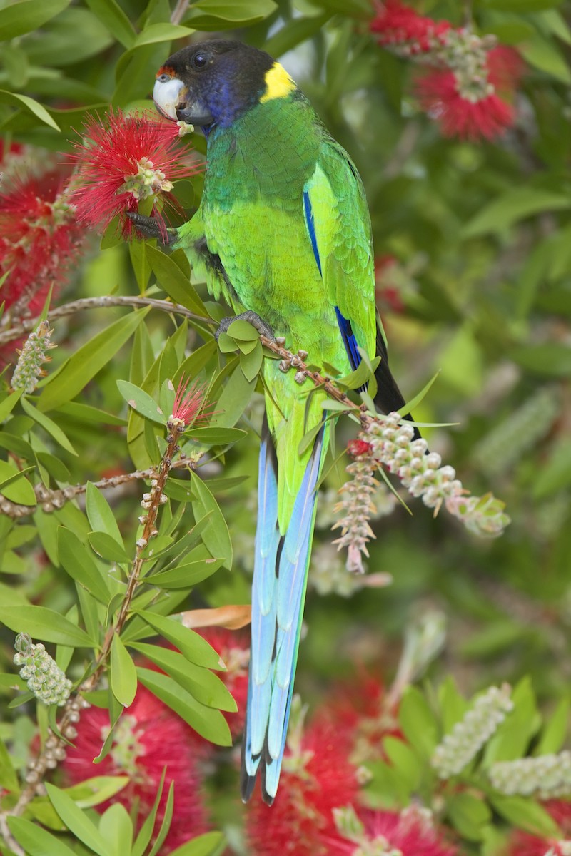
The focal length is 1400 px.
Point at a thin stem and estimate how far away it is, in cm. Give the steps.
Pixel: (106, 650)
Opposite edges: (0, 827), (181, 424)
Span in pixels = √((181 − 0)² + (827 − 424)²) = 442 px
Physical span ≈ 19.2 cm
Distance from the camera = focal length × physical span ÷ span in pixels = 1400 × 19.2 ÷ 442 = 60.8 cm
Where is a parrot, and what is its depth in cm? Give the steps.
Pixel: (295, 296)
Opposite edges: (260, 50), (275, 795)
Span in pixels = √((275 − 260)² + (795 − 50)²) = 745 px
Physical span ≈ 36.6 cm
Distance from the camera = focal length × physical span ÷ span in pixels = 1400 × 36.6 ÷ 745 = 68.8 cm
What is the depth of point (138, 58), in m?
0.682
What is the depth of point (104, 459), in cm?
78.5
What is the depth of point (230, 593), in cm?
75.4
